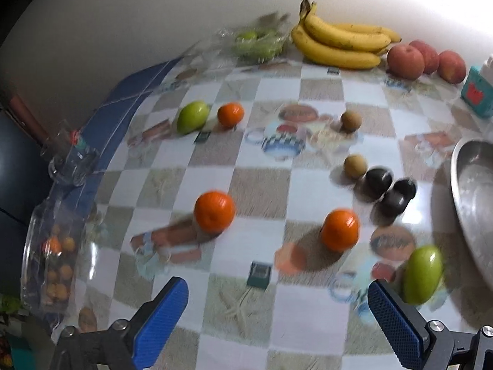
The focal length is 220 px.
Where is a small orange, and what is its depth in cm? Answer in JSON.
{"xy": [214, 207], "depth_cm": 19.0}
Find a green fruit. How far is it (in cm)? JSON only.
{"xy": [424, 270], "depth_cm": 14.7}
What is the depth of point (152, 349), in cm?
6.3
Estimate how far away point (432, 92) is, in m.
0.272
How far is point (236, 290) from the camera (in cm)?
19.1
